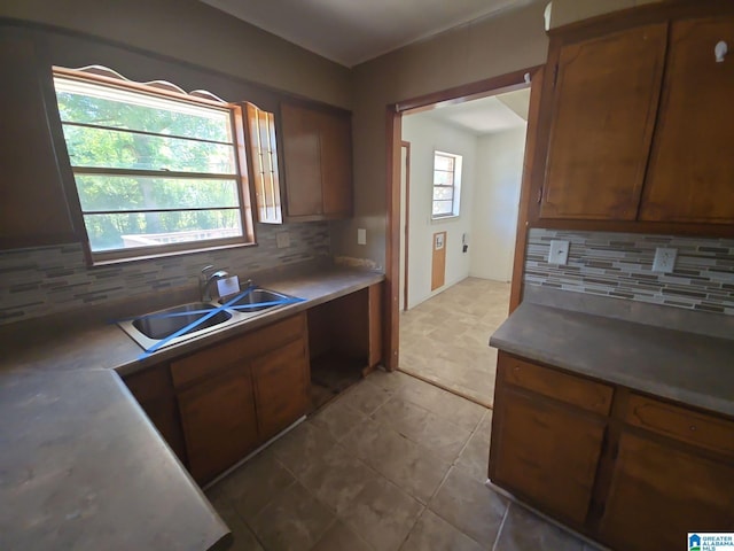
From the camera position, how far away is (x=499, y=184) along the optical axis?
509 cm

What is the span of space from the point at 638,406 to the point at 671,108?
43.3 inches

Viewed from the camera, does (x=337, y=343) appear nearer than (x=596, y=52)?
No

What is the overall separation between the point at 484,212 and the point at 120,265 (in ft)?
16.7

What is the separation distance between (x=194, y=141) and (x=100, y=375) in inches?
59.3

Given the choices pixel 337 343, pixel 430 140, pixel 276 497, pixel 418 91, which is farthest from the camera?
pixel 430 140

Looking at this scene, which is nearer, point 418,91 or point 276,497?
point 276,497

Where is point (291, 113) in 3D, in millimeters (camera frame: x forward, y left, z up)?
(2070, 503, 1087)

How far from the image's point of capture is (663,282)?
1.43 metres

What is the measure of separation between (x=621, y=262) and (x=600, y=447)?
0.86 meters

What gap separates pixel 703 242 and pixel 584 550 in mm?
1416

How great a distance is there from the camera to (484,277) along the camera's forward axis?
5.52 metres

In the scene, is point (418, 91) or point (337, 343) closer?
point (418, 91)

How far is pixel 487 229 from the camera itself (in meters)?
5.34

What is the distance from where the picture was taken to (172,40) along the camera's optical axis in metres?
1.51

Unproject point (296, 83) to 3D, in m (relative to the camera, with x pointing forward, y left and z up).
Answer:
(2.05, 0.47, 1.27)

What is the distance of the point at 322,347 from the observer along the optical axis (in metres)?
2.91

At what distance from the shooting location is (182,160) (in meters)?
1.93

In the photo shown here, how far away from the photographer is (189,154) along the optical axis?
1957 millimetres

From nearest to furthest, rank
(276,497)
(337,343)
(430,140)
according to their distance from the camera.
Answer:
(276,497) → (337,343) → (430,140)

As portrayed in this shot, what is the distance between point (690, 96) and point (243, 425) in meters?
2.43

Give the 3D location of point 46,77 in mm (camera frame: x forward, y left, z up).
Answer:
(1296, 1344, 830)

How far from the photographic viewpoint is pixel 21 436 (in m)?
0.82
